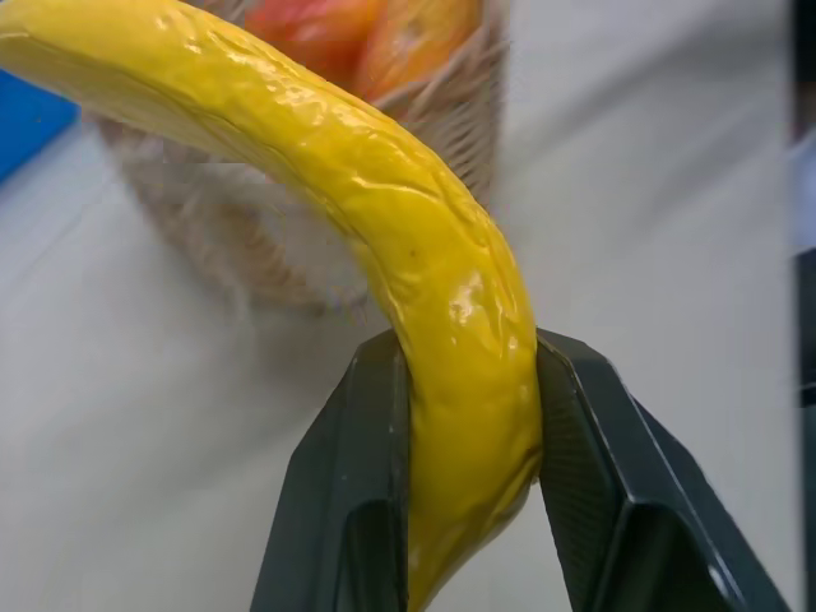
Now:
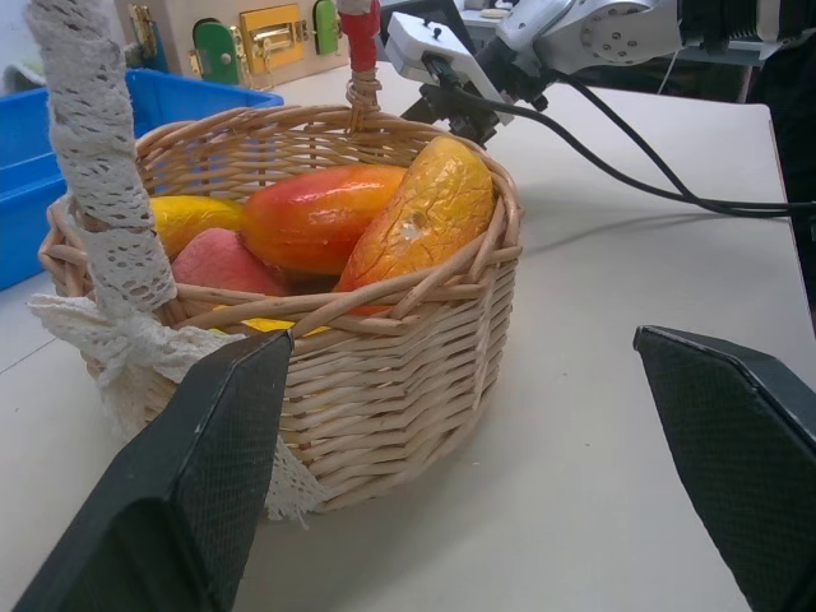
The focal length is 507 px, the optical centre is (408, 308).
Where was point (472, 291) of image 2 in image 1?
[469, 91]
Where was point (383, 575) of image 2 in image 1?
hidden
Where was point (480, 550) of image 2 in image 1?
hidden
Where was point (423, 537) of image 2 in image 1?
hidden
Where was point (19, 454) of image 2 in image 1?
[101, 302]
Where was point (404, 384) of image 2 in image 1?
hidden
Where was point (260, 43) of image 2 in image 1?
out of view
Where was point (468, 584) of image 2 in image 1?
hidden
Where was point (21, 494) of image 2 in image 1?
[117, 330]
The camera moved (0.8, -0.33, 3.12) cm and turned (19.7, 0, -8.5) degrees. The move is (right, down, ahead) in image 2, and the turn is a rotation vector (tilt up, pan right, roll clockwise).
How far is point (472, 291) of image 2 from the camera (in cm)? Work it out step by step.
In image 1: (469, 91)
Lens distortion: small
Corrected for the turn = (469, 91) rotated by (-19.7, 0, 8.5) degrees = (481, 287)
Shift in x = 481 - 472 = 9 px, too small to triangulate
Depth ≈ 16.7 cm
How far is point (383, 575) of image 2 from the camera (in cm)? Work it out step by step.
In image 1: hidden, so can't triangulate
Depth ≈ 18.3 cm
